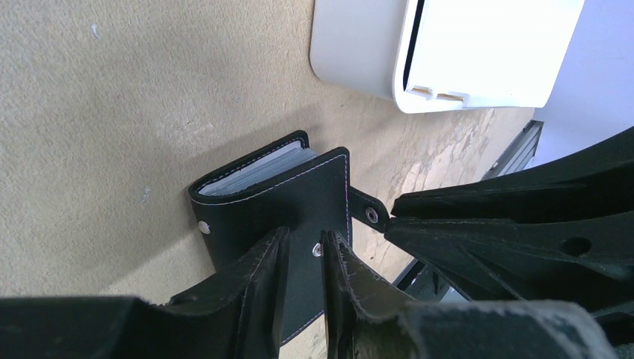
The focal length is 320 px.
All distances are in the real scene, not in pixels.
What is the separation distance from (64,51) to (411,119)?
0.221 m

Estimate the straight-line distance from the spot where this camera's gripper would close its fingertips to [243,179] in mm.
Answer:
38

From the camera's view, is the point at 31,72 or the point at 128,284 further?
the point at 128,284

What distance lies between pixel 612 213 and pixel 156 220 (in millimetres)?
189

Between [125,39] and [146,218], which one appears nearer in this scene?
[125,39]

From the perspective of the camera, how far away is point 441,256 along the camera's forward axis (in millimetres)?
162

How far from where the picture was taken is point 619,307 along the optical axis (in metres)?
0.116

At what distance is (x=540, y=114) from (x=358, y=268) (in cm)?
66.0

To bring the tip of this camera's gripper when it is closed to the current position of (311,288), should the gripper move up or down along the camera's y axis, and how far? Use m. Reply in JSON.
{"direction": "down", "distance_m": 0.035}

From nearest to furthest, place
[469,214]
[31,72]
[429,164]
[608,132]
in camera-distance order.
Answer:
[31,72], [469,214], [429,164], [608,132]

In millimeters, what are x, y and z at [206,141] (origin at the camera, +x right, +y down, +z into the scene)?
(-49, -17, 139)

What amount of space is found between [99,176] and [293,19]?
0.105m

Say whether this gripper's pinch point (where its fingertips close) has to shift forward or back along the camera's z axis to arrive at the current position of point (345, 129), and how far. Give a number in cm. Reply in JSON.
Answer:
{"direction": "forward", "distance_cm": 5.4}

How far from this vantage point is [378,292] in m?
0.076

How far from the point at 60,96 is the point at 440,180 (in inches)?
12.85

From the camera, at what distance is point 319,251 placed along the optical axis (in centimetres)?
17.3

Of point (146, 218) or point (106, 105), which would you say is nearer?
point (106, 105)

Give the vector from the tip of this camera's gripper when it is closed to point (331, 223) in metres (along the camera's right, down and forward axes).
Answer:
(0.013, -0.002, 0.024)

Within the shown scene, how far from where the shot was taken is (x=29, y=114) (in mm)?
95

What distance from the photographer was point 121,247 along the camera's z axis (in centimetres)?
12.7

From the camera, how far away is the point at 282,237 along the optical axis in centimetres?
13.9

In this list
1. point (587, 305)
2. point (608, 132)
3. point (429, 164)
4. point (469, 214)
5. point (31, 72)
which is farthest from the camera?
point (608, 132)

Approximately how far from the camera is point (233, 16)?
0.128 meters

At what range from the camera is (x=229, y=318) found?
0.060 metres

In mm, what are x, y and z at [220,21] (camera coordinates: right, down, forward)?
(-39, -62, 125)

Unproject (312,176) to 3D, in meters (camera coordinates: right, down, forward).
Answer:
(-0.004, -0.002, 0.151)

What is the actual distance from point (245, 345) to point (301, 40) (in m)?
0.134
